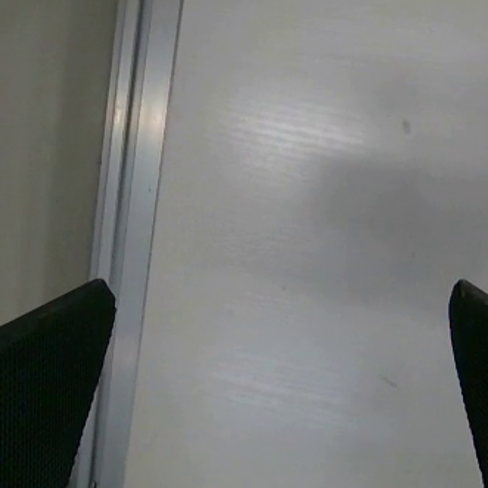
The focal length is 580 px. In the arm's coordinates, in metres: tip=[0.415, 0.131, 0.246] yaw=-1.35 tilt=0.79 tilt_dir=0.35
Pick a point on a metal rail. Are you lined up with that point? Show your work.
Metal rail: pixel (148, 86)
Spot straight below the gripper: (339, 214)
Offset right in the image ~ -0.131 m
Offset up in the image ~ 0.084 m
Image right, in the arm's axes = (cos(yaw), sin(yaw)) = (cos(-1.35), sin(-1.35)) = (0.219, -0.976)
Image up, in the arm's axes = (-sin(yaw), cos(yaw)) = (0.976, 0.219)
Move = offset right * image right + offset up * image up = -0.131 * (0.219, -0.976) + 0.084 * (0.976, 0.219) = (0.053, 0.146) m
Target = tip + move = (0.415, 0.131) + (0.053, 0.146) = (0.468, 0.277) m
Length of the move = sqrt(0.053**2 + 0.146**2) = 0.155 m
Lined up (within 0.02 m)? 0.155 >= 0.02, so no
